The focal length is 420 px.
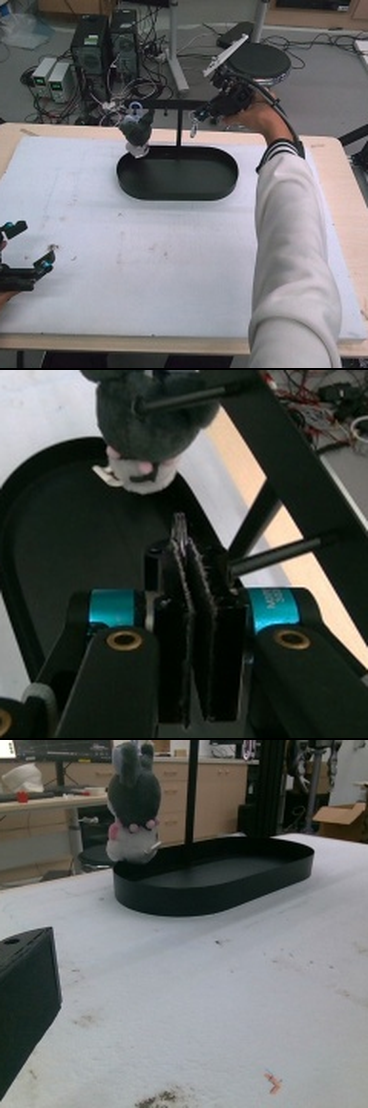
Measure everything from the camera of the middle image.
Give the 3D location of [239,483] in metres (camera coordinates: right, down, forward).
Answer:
(0.047, -0.061, 0.369)

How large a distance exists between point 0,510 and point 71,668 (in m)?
0.261

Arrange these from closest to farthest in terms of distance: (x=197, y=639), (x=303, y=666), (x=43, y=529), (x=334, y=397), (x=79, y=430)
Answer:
1. (x=303, y=666)
2. (x=197, y=639)
3. (x=43, y=529)
4. (x=79, y=430)
5. (x=334, y=397)

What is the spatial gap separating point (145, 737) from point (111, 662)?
0.63 inches

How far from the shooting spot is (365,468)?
4.011 feet

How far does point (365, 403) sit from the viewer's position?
1292 mm

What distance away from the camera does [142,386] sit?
222mm

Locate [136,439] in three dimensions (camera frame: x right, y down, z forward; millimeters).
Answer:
(-28, -65, 235)

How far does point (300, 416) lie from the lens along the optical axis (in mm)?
1234

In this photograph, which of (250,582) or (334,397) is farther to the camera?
(334,397)

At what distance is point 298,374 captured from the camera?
133.1 cm

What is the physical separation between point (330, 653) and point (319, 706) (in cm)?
1.4

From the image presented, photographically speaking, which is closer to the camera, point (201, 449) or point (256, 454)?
point (256, 454)

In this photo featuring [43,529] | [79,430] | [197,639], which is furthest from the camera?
[79,430]

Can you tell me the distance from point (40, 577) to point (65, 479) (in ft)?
0.282

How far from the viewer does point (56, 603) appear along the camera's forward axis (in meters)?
0.295

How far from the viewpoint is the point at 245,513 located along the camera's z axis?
35.5cm

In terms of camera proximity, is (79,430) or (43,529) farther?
(79,430)

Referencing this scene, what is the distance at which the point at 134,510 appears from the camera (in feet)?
1.096

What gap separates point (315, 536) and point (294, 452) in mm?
30

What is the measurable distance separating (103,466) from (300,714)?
0.305m

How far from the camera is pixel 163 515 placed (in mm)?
334

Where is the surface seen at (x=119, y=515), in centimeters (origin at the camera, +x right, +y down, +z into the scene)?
(-5.3, -3.1, 33.1)
